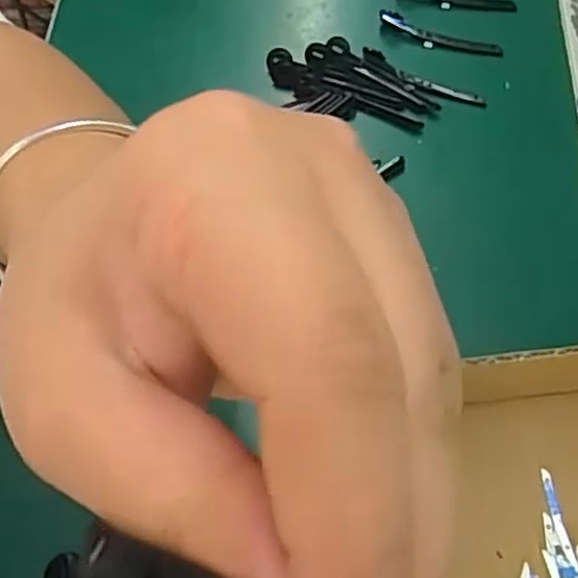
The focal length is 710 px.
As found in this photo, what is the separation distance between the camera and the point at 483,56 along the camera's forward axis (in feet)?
1.287

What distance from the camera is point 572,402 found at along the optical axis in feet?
0.999

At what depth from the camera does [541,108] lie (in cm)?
38.0

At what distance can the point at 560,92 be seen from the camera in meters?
0.381

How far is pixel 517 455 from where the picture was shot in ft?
0.972

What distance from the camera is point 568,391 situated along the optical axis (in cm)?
30.6

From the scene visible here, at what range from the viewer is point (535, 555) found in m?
0.279

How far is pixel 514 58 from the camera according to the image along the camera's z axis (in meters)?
0.390

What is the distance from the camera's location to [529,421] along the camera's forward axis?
302 mm

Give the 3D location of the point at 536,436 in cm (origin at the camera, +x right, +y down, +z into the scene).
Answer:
(10.7, 6.2, 29.9)
